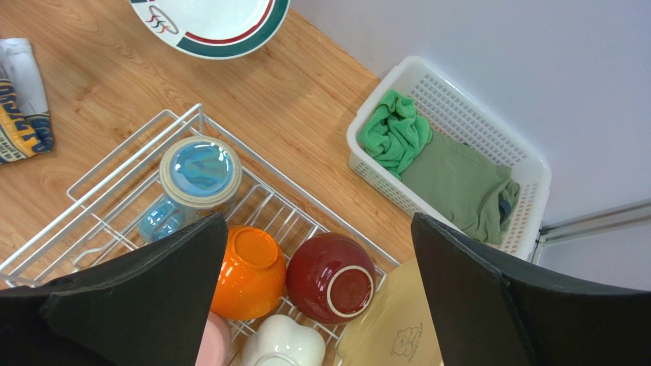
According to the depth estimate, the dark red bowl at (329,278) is 367 mm from the camera.
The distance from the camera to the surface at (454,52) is 567 mm.
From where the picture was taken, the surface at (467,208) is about 585 mm away.
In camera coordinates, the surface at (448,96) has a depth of 616 mm.
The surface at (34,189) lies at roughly 429 mm from the camera.
